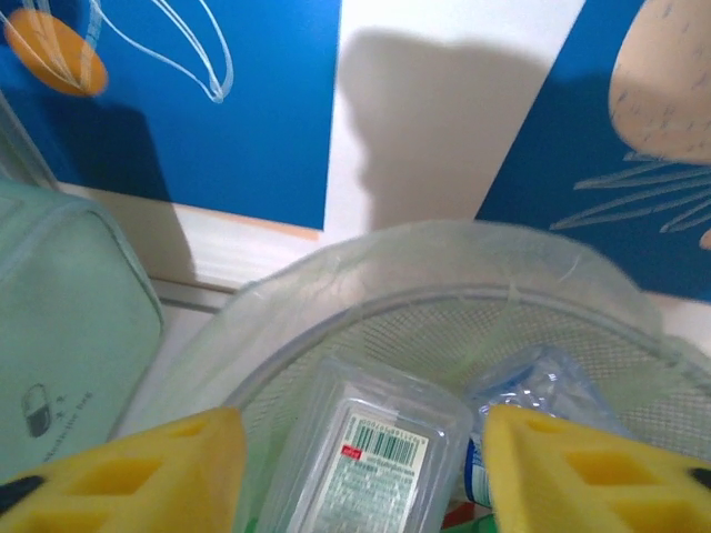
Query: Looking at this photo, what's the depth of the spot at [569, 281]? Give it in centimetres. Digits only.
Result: 19.5
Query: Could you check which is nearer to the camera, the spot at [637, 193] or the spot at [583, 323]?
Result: spot at [583, 323]
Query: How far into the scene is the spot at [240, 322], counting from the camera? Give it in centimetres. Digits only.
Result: 15.4
